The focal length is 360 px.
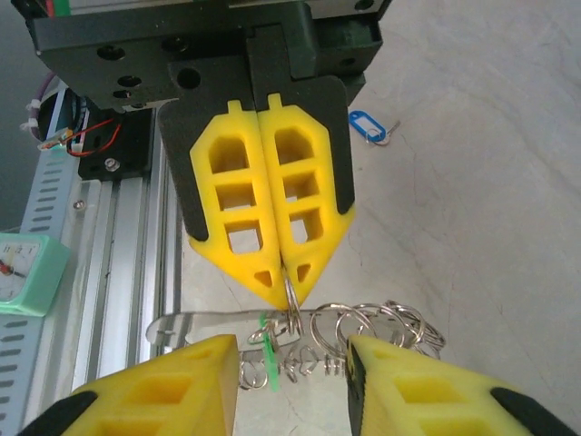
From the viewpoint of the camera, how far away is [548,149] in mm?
359

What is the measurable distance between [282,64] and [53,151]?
369 mm

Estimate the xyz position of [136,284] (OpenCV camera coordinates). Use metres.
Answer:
(-0.127, 0.056, 0.302)

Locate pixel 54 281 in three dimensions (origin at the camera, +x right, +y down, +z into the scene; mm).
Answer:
(-191, 51, 291)

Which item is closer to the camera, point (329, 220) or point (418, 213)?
point (329, 220)

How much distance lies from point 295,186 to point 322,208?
0.037 ft

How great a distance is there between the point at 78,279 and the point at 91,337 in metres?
0.053

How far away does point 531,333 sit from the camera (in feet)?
0.896

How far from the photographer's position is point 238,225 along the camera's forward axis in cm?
10.5

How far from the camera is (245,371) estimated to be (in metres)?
0.261

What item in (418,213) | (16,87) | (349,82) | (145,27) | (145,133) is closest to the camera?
(145,27)

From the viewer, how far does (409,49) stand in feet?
1.445

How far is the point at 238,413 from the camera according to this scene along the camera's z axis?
252mm

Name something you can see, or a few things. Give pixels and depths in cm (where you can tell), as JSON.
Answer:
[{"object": "pale table", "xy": [472, 201], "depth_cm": 33.2}, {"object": "small blue-headed key", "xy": [365, 125], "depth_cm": 37.9}, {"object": "small green-headed key", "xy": [268, 349]}]

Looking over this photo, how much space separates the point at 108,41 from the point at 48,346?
0.913 ft

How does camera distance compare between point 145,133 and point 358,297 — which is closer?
point 358,297

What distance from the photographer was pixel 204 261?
0.310 metres

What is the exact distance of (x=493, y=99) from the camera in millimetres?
395
